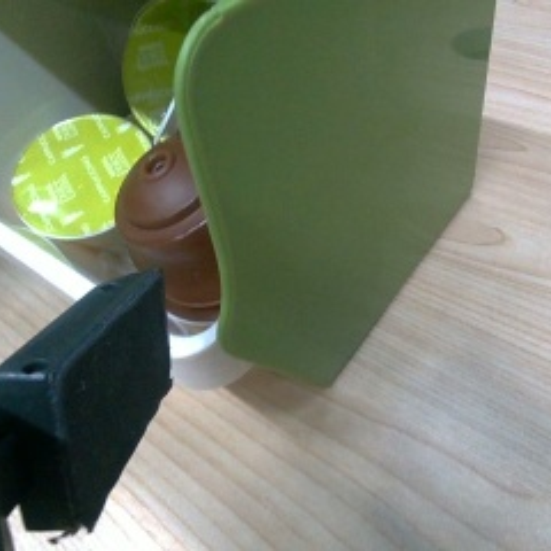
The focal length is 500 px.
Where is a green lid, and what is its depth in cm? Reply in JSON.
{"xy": [76, 164], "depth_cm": 18.3}
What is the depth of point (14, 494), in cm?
6.2
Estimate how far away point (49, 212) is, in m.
0.176
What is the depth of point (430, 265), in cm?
20.6
